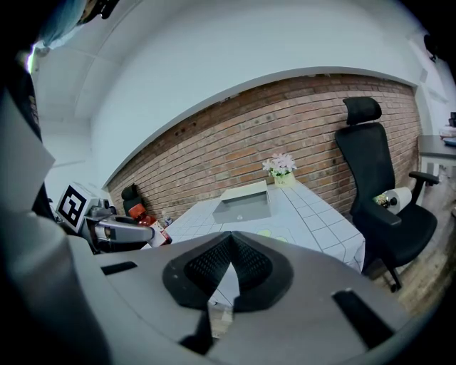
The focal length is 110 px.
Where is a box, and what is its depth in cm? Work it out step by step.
Location: (244, 203)
Endpoints: (217, 206), (269, 198)
Size in the image = √((269 − 217)² + (206 − 198)²) = 53 px
Actual size ≈ 26.2 cm
Depth = focal length × actual size / size in the image = 110 × 26.2 / 53 = 54.4 cm
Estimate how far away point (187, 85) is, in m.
0.584
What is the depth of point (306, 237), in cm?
22.8
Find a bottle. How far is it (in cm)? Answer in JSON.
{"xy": [162, 239], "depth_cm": 17.4}
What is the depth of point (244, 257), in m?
0.081
